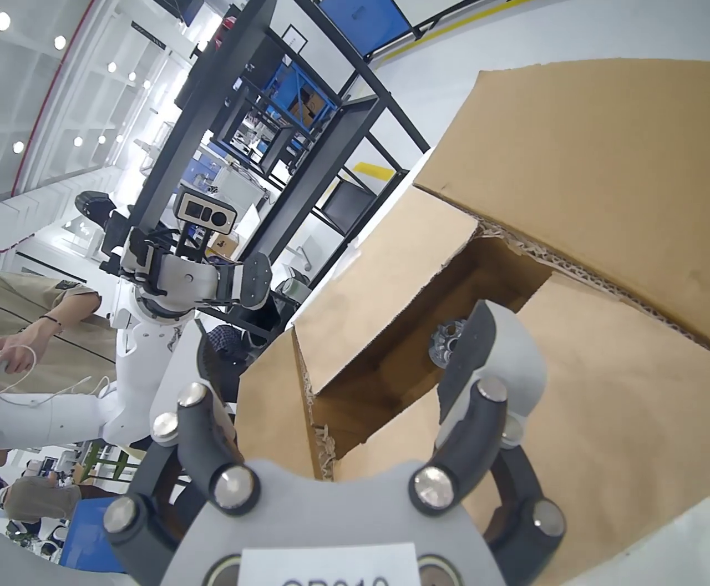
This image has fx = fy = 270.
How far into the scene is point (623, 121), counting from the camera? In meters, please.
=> 0.140 m
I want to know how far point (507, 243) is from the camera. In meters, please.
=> 0.195 m
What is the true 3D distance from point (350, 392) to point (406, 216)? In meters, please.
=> 0.211 m
